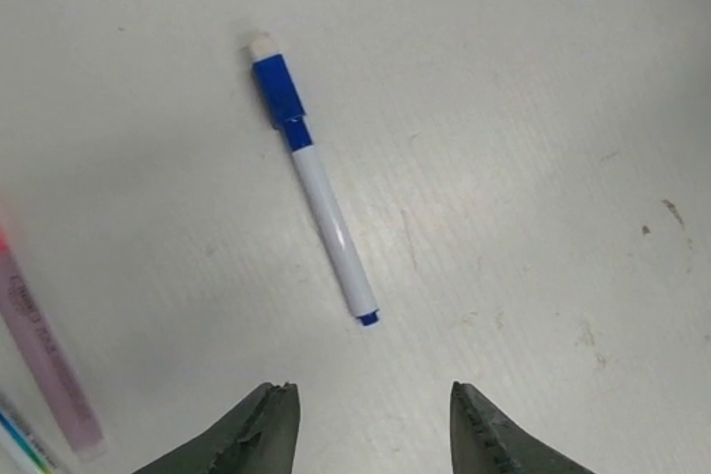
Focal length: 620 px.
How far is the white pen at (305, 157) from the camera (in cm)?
22.9
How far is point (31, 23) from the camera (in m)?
0.208
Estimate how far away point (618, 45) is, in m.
0.255
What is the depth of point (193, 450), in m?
0.097
